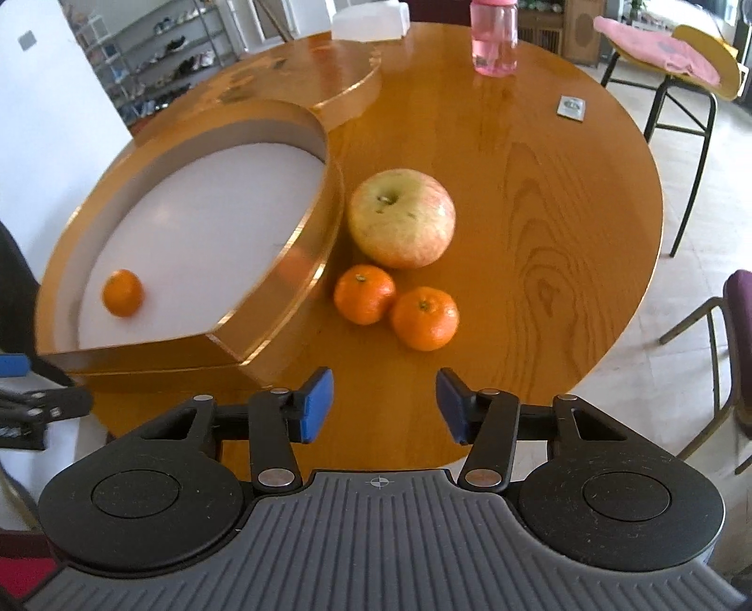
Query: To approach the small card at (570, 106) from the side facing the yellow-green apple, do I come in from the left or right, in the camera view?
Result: left
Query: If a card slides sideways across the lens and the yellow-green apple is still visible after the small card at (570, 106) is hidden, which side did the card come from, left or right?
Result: right
